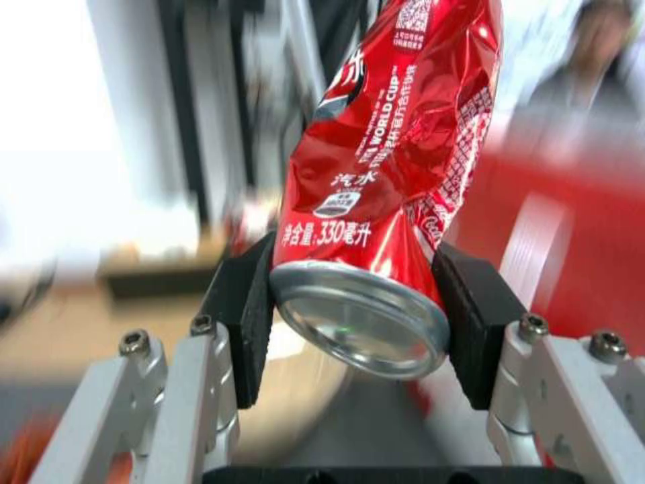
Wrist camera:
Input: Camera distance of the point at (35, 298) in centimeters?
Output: 54.5
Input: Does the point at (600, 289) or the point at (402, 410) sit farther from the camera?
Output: point at (402, 410)
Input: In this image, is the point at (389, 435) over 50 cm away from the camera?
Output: No
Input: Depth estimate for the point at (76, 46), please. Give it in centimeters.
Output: 60.3
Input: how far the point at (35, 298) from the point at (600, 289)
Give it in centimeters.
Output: 74.3
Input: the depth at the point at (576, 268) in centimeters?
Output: 21.7
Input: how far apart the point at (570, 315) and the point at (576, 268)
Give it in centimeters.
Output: 2.6
